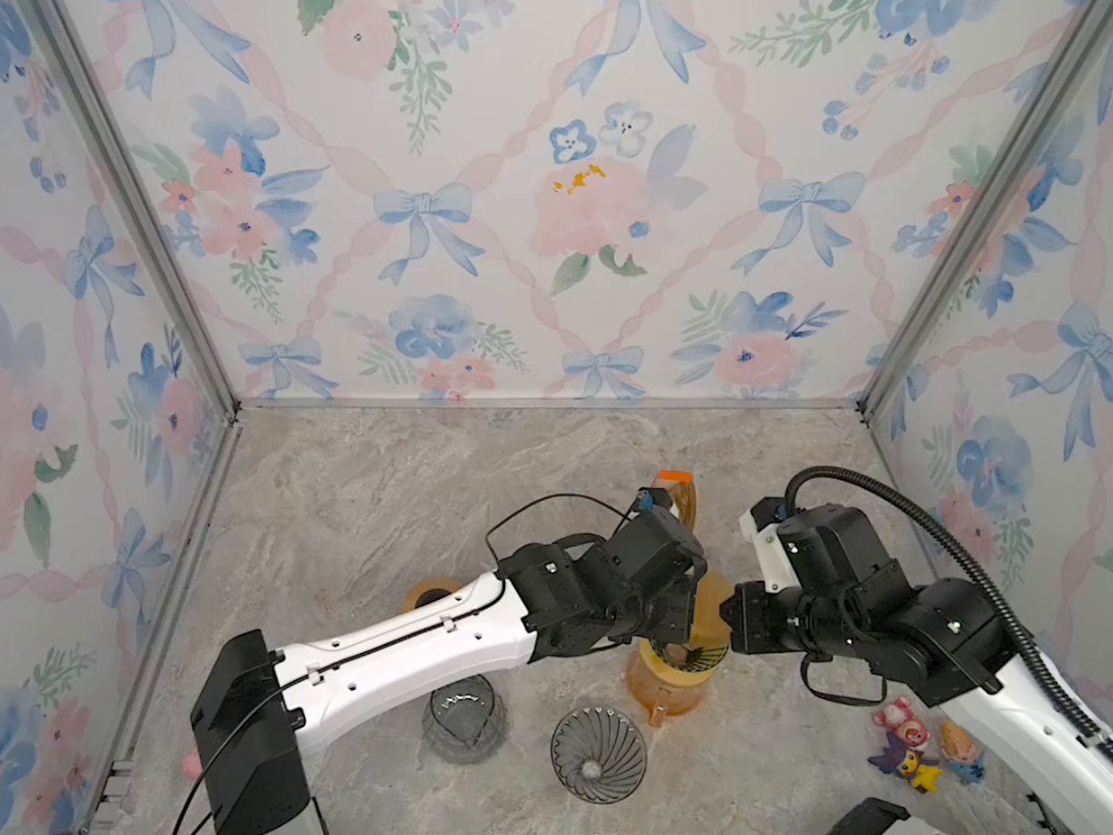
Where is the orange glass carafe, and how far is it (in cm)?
(662, 690), 83.4 cm
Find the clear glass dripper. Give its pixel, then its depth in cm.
(601, 757), 82.3 cm
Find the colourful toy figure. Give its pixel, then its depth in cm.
(902, 756), 82.3 cm
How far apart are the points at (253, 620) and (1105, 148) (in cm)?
124.6
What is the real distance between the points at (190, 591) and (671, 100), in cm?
97.2
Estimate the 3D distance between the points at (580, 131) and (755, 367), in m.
0.549
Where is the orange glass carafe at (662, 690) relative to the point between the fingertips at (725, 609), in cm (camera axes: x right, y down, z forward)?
-4.6, 12.1, 10.1
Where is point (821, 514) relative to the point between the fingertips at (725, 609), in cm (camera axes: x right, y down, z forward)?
2.6, -11.4, -17.2
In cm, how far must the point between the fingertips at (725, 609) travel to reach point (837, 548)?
22.9
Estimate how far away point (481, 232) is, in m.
1.030
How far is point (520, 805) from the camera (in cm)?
81.0
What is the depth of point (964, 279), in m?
1.043
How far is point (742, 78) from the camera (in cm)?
87.0
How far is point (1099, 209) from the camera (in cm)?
81.0
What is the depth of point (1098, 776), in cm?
41.8
